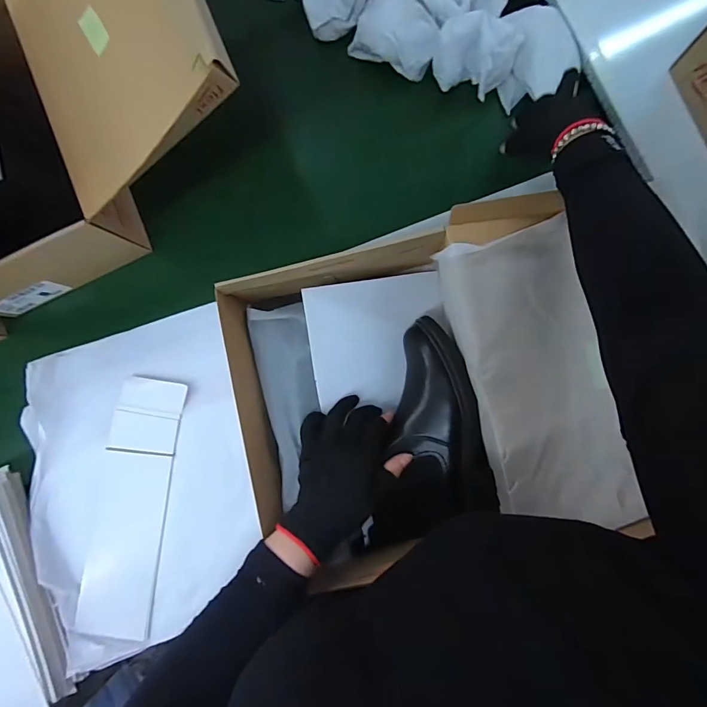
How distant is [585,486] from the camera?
0.392 metres

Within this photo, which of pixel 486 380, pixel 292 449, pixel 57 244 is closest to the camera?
pixel 486 380

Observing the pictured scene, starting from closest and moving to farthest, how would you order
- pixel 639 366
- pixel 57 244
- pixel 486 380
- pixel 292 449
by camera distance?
pixel 639 366 < pixel 486 380 < pixel 292 449 < pixel 57 244

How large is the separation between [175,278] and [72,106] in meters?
0.293

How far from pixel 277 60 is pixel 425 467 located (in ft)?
2.056

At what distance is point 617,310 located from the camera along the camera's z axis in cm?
33.4

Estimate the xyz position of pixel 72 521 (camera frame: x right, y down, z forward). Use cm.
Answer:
(-40.0, 23.9, 56.4)

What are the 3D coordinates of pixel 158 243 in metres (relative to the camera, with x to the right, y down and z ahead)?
(-0.331, -0.186, 0.673)

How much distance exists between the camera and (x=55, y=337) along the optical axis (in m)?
0.671

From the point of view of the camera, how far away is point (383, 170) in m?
0.659

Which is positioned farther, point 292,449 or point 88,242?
point 88,242

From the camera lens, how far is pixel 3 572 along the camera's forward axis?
0.525 meters

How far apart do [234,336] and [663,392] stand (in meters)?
0.392

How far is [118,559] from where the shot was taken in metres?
0.555

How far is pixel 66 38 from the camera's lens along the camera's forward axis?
449mm

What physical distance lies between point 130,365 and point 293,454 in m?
0.318

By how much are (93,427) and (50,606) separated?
0.243 m

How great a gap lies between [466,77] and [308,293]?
39.6 cm

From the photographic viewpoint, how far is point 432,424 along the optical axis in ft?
1.455

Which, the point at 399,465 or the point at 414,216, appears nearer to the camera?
the point at 399,465

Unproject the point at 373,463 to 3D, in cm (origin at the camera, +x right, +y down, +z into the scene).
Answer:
(2.2, 12.0, 43.2)

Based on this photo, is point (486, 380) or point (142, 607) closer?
point (486, 380)

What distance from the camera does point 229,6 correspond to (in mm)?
567
